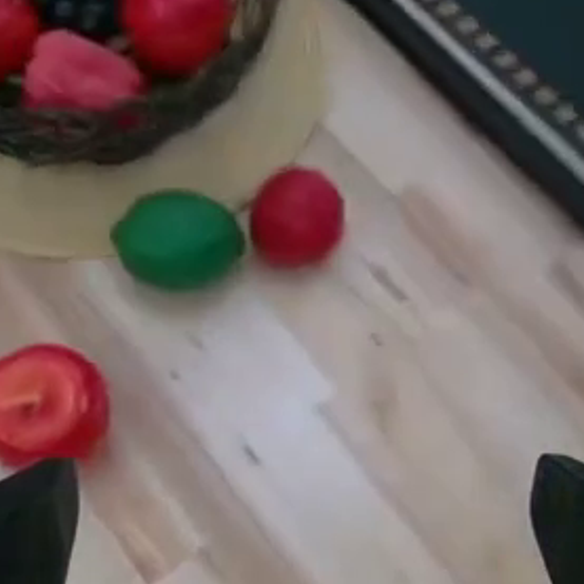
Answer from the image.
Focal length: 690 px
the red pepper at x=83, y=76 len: 0.076 m.
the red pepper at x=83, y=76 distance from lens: 0.454 m.
